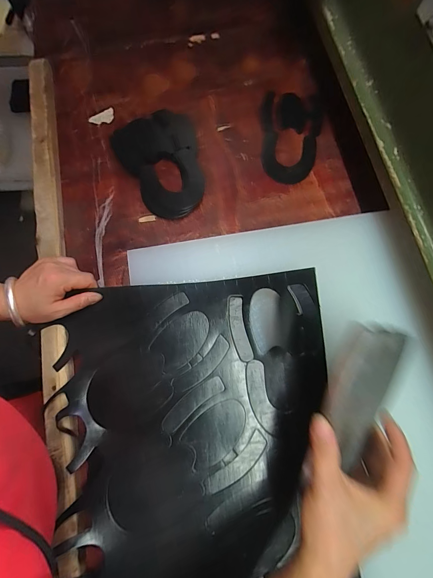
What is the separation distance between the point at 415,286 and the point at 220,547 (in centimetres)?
37.4

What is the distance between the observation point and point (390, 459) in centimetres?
25.6

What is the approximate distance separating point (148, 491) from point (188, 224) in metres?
0.358

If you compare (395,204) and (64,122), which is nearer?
(395,204)

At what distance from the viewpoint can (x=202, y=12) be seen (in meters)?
0.569

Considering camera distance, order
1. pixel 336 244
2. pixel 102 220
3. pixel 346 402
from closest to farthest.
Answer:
pixel 346 402 → pixel 336 244 → pixel 102 220

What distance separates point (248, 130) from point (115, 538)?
23.65 inches

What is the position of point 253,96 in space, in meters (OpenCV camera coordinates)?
(0.065, -0.341, 0.521)

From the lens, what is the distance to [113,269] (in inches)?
17.38

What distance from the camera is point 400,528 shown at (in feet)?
0.737

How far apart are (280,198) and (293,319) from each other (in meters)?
0.210

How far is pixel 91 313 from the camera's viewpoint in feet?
1.311

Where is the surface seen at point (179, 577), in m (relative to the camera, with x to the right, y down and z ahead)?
(-0.040, 0.312, 0.318)

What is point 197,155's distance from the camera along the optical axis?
0.492m

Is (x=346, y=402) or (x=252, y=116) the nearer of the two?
(x=346, y=402)

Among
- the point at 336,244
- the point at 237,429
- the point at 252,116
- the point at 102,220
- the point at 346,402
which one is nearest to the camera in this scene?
the point at 346,402

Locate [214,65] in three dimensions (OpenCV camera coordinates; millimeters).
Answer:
(-3, -420, 553)

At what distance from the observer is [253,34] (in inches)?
22.00

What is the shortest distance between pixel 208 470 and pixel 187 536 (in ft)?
0.231

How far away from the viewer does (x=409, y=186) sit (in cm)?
37.3

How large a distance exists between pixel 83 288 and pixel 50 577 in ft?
0.918

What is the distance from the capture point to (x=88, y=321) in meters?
0.398

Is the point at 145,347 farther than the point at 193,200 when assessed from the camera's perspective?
No
